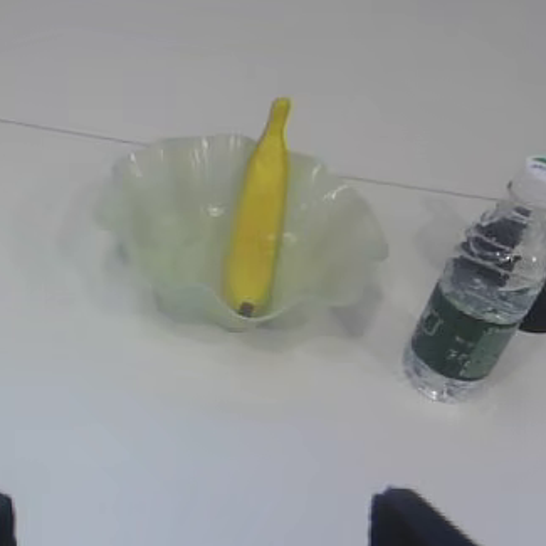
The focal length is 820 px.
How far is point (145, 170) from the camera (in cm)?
64.8
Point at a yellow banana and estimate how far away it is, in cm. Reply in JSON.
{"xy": [261, 212], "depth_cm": 63.9}
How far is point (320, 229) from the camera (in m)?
0.67
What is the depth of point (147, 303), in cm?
61.1
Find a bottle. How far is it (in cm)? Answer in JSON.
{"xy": [491, 279], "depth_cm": 51.2}
